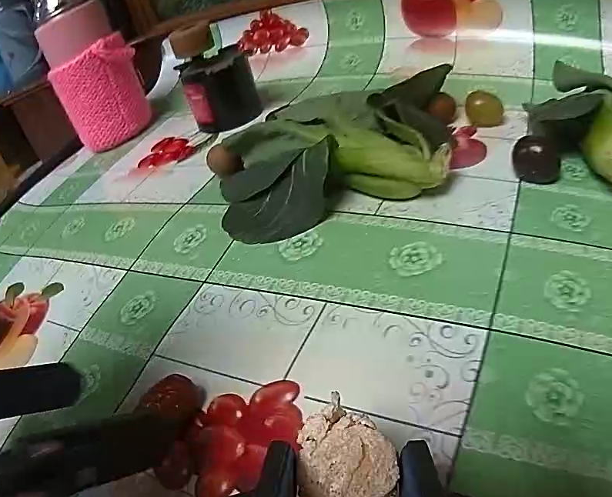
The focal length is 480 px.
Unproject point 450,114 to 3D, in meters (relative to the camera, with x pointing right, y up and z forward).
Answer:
(0.094, 0.093, 0.300)

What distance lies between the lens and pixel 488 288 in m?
0.185

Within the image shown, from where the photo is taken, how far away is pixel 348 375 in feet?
0.553

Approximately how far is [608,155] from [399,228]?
0.118 metres

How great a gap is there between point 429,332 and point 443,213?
0.078 m

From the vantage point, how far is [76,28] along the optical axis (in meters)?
0.367

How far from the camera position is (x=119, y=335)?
221 millimetres

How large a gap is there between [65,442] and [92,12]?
0.404 m

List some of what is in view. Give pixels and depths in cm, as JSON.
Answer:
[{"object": "beige fruit", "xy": [347, 470], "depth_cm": 10.6}]

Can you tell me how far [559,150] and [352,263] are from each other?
0.426 feet

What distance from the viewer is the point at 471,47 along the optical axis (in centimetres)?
37.6

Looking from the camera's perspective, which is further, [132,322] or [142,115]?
[142,115]

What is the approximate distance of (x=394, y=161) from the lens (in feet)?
0.768

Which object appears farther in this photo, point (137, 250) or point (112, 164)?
point (112, 164)

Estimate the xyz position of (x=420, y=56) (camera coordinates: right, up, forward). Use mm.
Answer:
(98, 176, 395)

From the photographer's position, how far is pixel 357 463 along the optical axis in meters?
0.107

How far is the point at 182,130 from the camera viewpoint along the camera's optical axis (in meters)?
0.418
